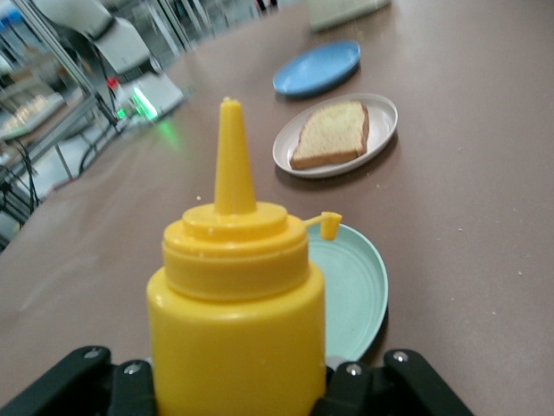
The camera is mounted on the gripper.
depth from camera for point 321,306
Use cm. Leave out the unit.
9.6
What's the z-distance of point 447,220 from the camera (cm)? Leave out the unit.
36.4
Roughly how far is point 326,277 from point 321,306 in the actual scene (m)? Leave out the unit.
0.276
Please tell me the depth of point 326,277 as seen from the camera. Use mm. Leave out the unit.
365
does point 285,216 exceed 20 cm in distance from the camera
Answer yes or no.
no
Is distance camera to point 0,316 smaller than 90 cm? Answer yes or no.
yes
